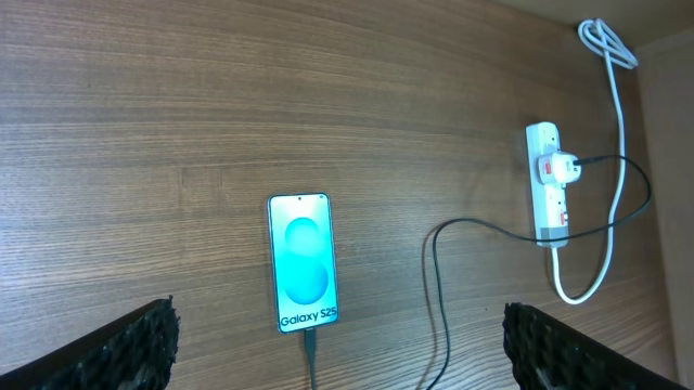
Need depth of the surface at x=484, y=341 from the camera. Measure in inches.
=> ~19.8 in
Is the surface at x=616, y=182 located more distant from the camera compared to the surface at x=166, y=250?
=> Yep
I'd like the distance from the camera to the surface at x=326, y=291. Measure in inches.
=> ~15.4 in
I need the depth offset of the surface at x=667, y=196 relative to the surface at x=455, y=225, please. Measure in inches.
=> ~10.3 in
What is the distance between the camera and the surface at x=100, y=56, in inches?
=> ~12.7 in
